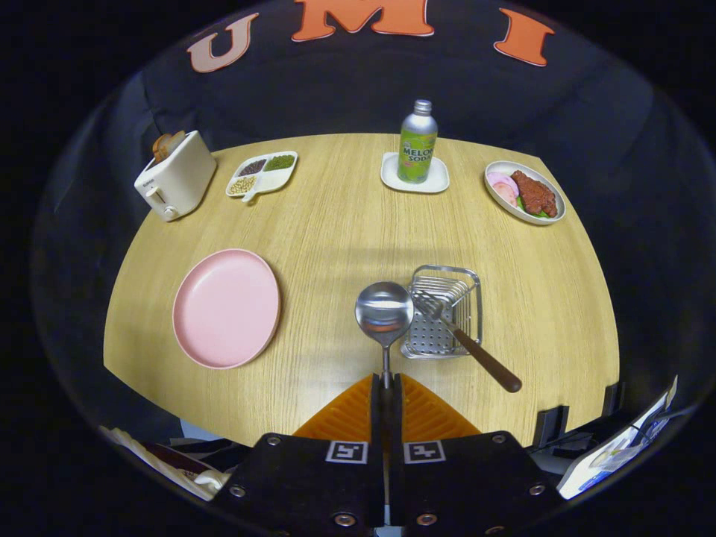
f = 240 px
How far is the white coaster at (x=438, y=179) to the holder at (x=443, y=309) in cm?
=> 30.7 cm
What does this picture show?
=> A gripper holds a metal ladle or large spoon over a wooden table set with a toaster, plates of food, a bottle, an empty plate and a metal basket with a utensil.
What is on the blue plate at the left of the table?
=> The plate is pink, and it's empty.
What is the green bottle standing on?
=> The green bottle is standing on a small white dish.
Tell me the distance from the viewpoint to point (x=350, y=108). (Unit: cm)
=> 55.9 cm
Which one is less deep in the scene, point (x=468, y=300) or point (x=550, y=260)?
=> point (x=468, y=300)
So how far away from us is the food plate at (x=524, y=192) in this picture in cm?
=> 38.8 cm
